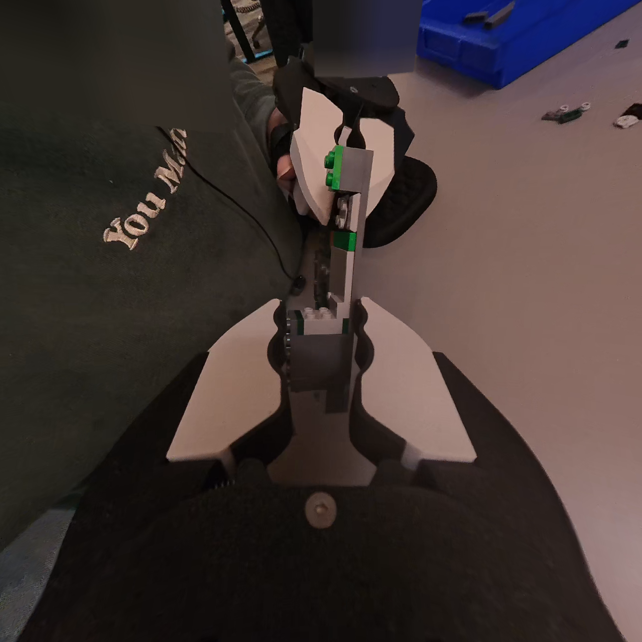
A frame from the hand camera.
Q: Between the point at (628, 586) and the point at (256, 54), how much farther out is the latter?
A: by 262.4 cm
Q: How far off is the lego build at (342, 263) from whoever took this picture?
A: It's 13.0 cm away.
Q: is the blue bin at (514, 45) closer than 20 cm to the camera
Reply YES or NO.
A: NO
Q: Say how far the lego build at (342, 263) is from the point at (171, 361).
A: Looks like 12.7 cm.
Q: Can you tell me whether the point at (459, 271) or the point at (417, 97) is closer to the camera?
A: Going with the point at (459, 271).
